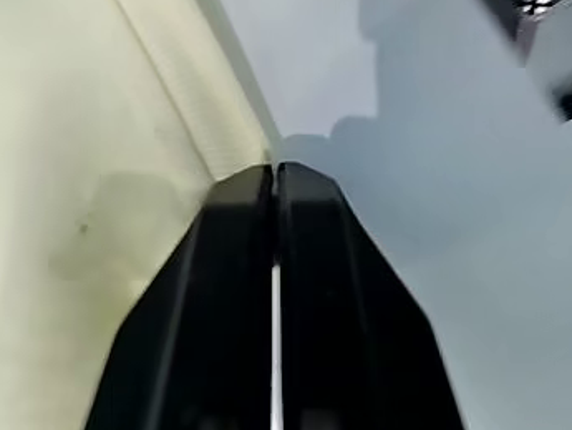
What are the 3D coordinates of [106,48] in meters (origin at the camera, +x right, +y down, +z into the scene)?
(-0.037, -0.035, 0.104)

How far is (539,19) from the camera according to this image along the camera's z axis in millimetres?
205

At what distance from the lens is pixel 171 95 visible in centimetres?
10.1

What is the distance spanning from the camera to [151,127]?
0.10m

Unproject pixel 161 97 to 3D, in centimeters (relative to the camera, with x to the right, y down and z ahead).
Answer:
(-2.5, -2.4, 10.2)

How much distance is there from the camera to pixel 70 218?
97 millimetres

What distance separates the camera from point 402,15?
0.10 metres

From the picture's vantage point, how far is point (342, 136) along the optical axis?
0.10m

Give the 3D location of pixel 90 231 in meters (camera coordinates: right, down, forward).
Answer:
(-0.037, 0.003, 0.097)

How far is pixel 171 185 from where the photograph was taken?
98 millimetres

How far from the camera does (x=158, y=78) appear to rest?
0.335ft

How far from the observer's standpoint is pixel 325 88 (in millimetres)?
105
